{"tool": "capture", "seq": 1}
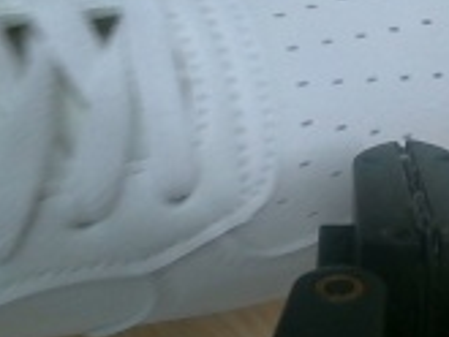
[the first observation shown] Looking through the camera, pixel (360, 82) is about 117 millimeters away.
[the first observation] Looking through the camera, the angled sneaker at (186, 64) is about 113 millimeters away.
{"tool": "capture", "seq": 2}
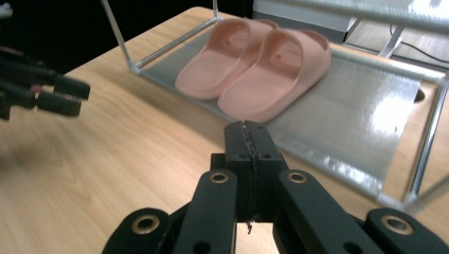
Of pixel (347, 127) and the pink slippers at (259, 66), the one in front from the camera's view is pixel (347, 127).
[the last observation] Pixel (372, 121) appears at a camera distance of 327 millimeters.
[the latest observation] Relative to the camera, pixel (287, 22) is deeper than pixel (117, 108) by 1433 millimeters.
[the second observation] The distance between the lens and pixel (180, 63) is 460 millimeters.
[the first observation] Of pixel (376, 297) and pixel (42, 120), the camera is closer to pixel (376, 297).
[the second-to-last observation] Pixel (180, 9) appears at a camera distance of 116 millimeters.
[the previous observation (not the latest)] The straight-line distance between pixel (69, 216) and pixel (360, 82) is 59 millimeters.
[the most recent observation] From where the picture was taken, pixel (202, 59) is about 405 millimeters away.
